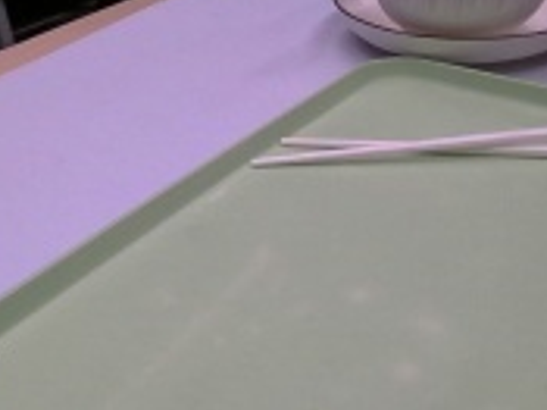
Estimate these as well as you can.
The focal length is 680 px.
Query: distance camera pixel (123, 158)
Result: around 382 millimetres
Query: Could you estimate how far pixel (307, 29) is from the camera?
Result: around 538 millimetres
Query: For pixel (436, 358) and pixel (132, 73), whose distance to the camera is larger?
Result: pixel (132, 73)
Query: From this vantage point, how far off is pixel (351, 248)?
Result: around 301 millimetres
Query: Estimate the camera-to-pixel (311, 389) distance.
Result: around 236 millimetres
